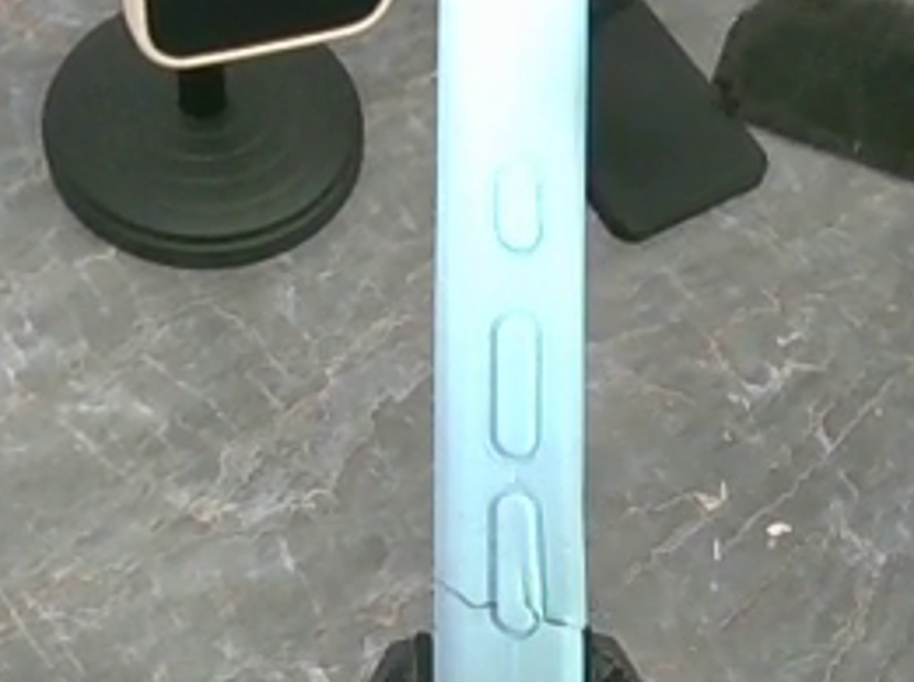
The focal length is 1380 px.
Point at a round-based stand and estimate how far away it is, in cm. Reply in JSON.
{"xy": [215, 166], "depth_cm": 47.2}
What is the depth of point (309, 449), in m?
0.46
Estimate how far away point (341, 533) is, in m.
0.45
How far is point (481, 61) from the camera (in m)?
0.11
